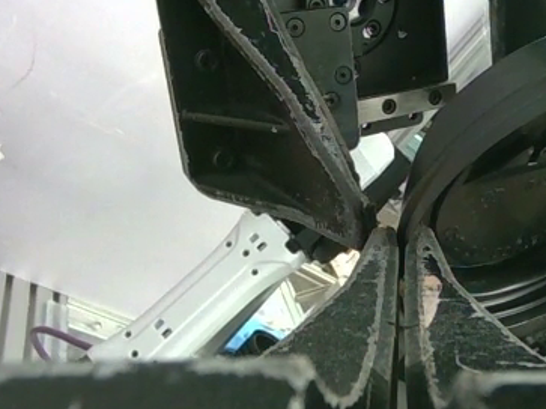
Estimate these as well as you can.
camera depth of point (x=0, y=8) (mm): 715
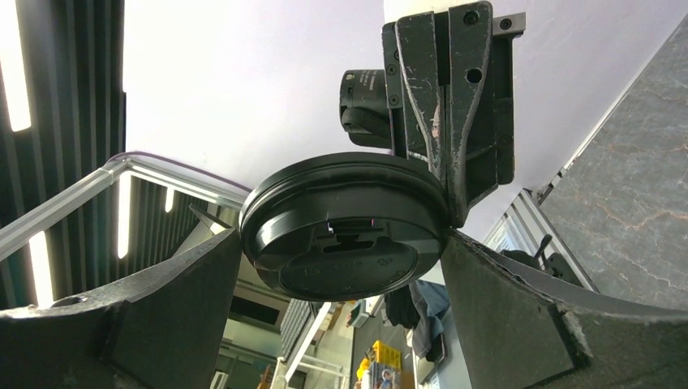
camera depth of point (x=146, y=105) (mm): 786
